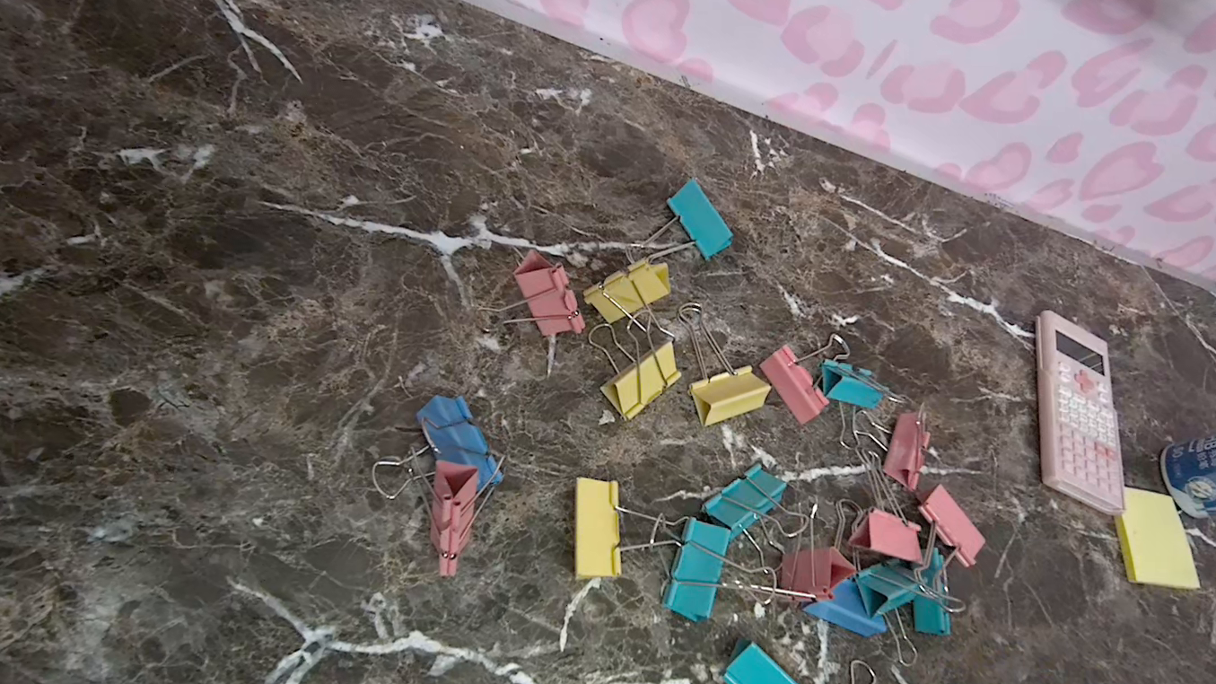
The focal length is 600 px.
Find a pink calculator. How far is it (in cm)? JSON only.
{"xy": [1075, 399], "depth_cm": 53.1}
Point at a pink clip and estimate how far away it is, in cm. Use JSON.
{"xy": [944, 511], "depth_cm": 43.3}
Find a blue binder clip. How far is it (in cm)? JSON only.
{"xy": [752, 496], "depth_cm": 38.5}
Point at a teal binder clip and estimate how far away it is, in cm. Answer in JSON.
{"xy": [758, 679], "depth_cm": 34.9}
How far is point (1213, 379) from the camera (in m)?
0.657
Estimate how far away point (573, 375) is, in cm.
38.2
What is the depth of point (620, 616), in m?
0.343
